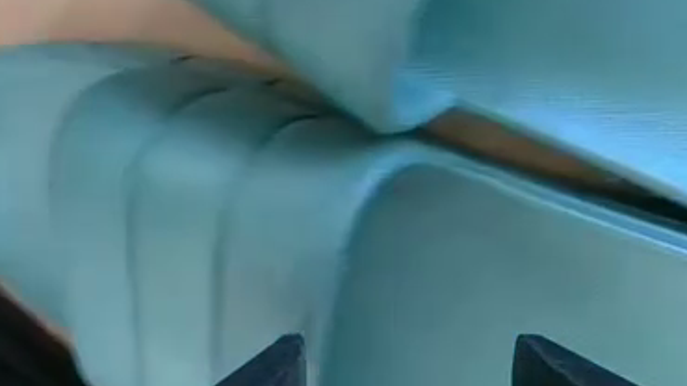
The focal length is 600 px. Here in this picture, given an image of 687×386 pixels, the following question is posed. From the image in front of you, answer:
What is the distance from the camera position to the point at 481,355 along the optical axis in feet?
0.51

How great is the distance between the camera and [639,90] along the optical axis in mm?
125

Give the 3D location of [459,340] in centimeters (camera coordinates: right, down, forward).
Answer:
(3.0, 3.9, 15.5)

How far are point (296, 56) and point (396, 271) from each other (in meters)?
0.06

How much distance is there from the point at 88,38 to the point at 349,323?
0.11m

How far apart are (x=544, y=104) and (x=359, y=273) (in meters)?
0.06

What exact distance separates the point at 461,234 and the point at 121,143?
0.271 feet

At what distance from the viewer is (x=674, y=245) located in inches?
5.27

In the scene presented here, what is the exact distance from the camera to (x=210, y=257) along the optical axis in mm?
133

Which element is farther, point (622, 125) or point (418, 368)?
point (418, 368)

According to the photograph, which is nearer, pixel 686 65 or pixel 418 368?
pixel 686 65

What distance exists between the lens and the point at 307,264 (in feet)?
0.40

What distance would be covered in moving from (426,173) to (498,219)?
20mm

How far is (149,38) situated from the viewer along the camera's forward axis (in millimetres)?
172

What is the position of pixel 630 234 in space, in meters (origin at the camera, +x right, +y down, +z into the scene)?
(0.065, 0.010, 0.136)

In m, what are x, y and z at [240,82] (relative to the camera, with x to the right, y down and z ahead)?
(-0.025, -0.027, 0.151)

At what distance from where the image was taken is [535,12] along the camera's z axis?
0.13m

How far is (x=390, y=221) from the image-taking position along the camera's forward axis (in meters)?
0.15

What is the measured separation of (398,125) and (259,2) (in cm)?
3.8

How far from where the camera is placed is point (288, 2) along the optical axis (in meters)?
0.12
